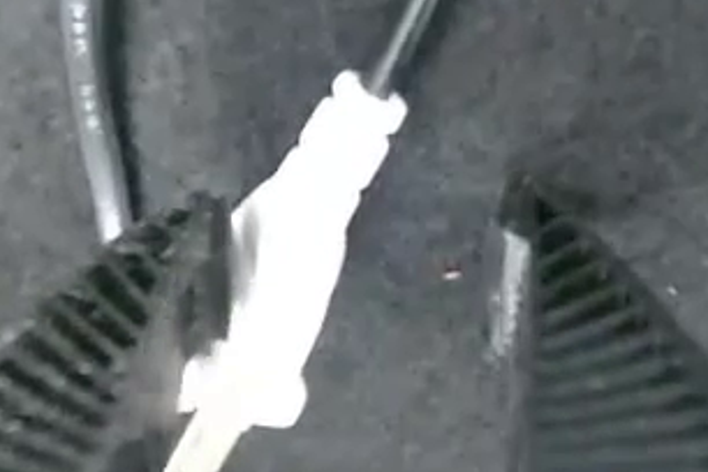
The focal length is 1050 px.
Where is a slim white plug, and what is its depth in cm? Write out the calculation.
Pixel: (281, 283)
Endpoints: (229, 265), (329, 300)
Size in the image = sqrt((329 - 229)^2 + (300 - 265)^2) = 106 px
Physical size ≈ 1.3 cm
Depth = focal length * physical size / size in the image = 1050 * 1.3 / 106 = 12.9 cm
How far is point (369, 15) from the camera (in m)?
0.119
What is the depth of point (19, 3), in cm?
12.4
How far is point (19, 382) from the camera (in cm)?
9.8
